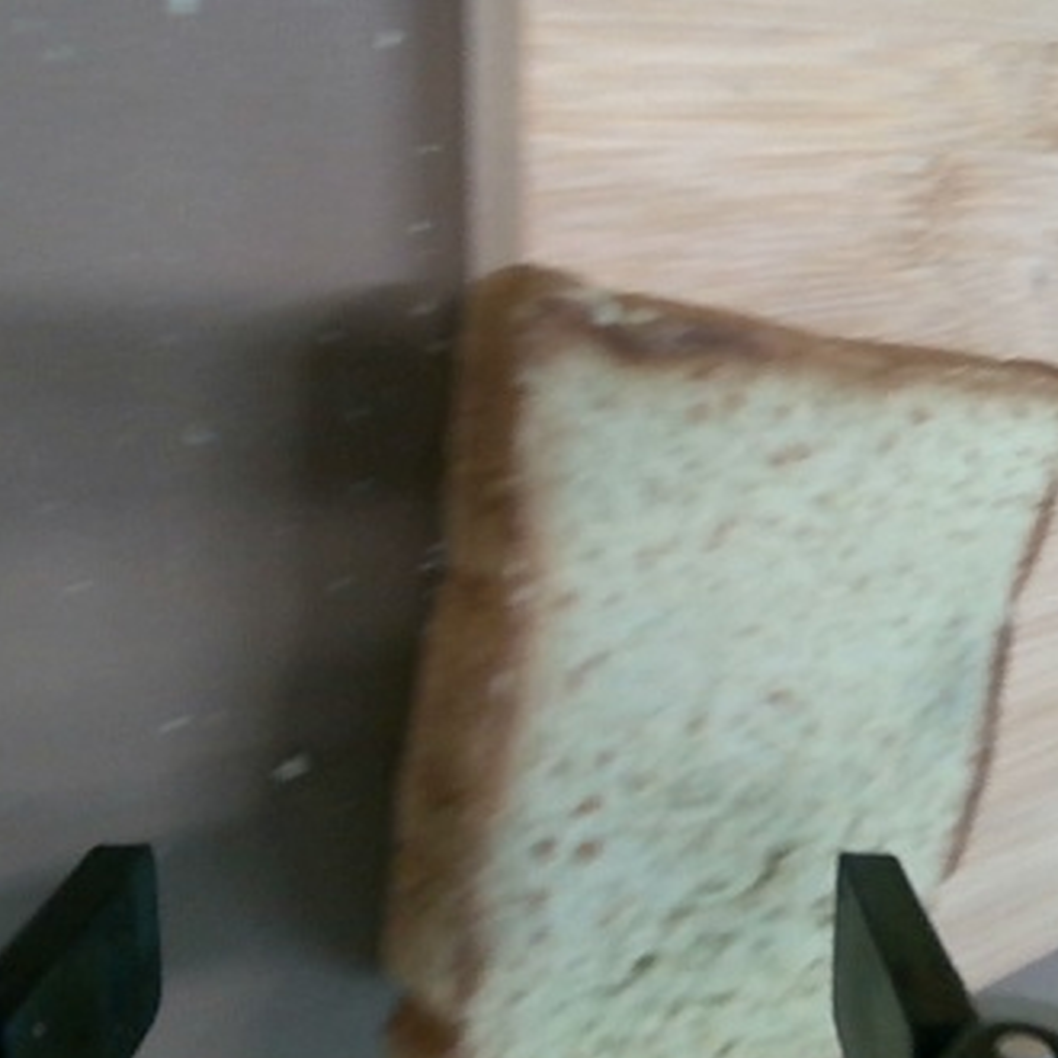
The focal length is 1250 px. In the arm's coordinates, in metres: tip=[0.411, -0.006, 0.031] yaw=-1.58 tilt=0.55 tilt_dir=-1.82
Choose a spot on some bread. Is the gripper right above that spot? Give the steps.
Bread: at (742, 543)
Going straight down, the gripper lands at: (467, 848)
Gap right in the picture ≈ 0.046 m
Gap up in the picture ≈ 0.037 m
Picture right, in the arm's axes = (cos(yaw), sin(yaw)) = (cos(-1.58), sin(-1.58)) = (-0.009, -1.000)
Picture up, in the arm's axes = (-sin(yaw), cos(yaw)) = (1.000, -0.009)
Move = gap right × picture right + gap up × picture up = 0.046 × (-0.009, -1.000) + 0.037 × (1.000, -0.009) = (0.037, -0.046) m
Target = tip + move = (0.411, -0.006) + (0.037, -0.046) = (0.448, -0.052) m
Length of the move = √(0.037² + (-0.046)²) = 0.059 m
Lined up (within 0.02 m)? 0.059 ≥ 0.02, so no
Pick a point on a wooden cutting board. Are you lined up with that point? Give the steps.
Wooden cutting board: at (841, 56)
Going straight down, the gripper lands at: (467, 848)
Gap right in the picture ≈ 0.076 m
Gap up in the picture ≈ 0.108 m
Picture right, in the arm's axes = (cos(yaw), sin(yaw)) = (cos(-1.58), sin(-1.58)) = (-0.009, -1.000)
Picture up, in the arm's axes = (-sin(yaw), cos(yaw)) = (1.000, -0.009)
Move = gap right × picture right + gap up × picture up = 0.076 × (-0.009, -1.000) + 0.108 × (1.000, -0.009) = (0.107, -0.077) m
Target = tip + move = (0.411, -0.006) + (0.107, -0.077) = (0.518, -0.083) m
Length of the move = √(0.107² + (-0.077)²) = 0.132 m
Lined up (within 0.02 m)? 0.132 ≥ 0.02, so no
